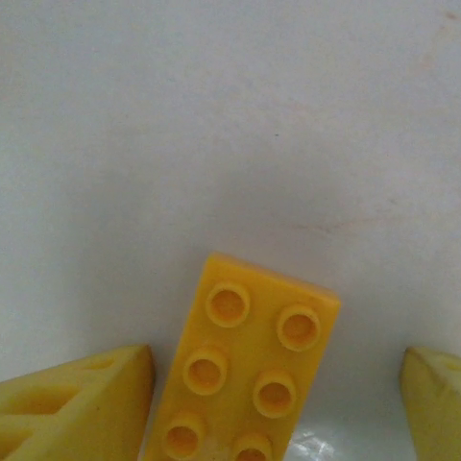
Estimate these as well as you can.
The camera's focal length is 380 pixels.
[INFO] depth of the small yellow plastic brick at <247, 375>: 8.4 centimeters
[INFO] lateral correction for the small yellow plastic brick at <247, 375>: 0.7 centimeters to the left
